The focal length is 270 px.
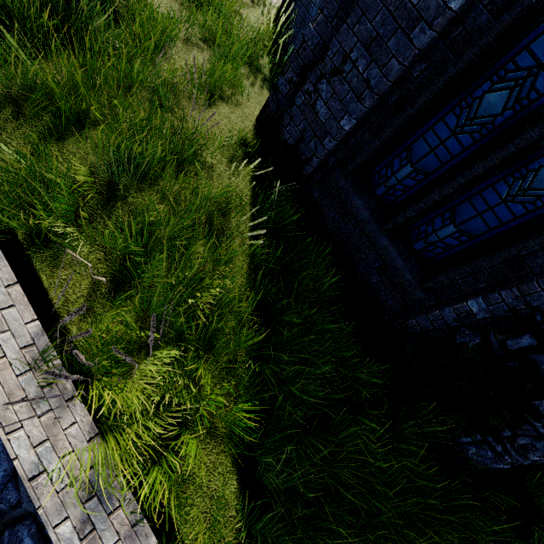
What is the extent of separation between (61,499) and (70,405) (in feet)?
2.11

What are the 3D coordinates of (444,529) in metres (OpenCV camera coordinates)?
(1.99, 2.98, 3.14)

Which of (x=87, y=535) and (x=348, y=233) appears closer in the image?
(x=87, y=535)

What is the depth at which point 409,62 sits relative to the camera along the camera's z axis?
10.2 ft

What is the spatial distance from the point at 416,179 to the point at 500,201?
0.99 meters

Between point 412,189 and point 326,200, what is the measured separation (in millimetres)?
1343

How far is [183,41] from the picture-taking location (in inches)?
199

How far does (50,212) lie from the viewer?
2.68 m

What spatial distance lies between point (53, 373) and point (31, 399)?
171 mm

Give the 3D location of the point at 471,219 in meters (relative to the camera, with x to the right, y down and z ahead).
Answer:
(2.55, -0.67, 3.48)

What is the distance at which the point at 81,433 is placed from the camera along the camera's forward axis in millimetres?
2230

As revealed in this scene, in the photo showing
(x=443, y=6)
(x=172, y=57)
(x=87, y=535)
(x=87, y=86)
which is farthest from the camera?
(x=172, y=57)

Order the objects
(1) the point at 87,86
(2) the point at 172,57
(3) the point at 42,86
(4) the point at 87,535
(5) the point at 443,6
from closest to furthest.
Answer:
(4) the point at 87,535 → (5) the point at 443,6 → (3) the point at 42,86 → (1) the point at 87,86 → (2) the point at 172,57

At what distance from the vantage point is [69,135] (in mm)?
3168

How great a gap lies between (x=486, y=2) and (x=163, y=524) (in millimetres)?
5938

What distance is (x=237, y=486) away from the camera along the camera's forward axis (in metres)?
2.72

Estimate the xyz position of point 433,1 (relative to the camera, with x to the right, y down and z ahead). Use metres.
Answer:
(1.64, -2.75, 2.76)

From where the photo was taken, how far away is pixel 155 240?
3.19 metres

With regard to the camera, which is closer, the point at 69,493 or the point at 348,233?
the point at 69,493

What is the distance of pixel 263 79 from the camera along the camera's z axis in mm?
6035

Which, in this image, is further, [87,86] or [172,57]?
[172,57]

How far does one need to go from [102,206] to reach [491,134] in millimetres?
4483

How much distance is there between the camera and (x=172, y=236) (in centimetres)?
331
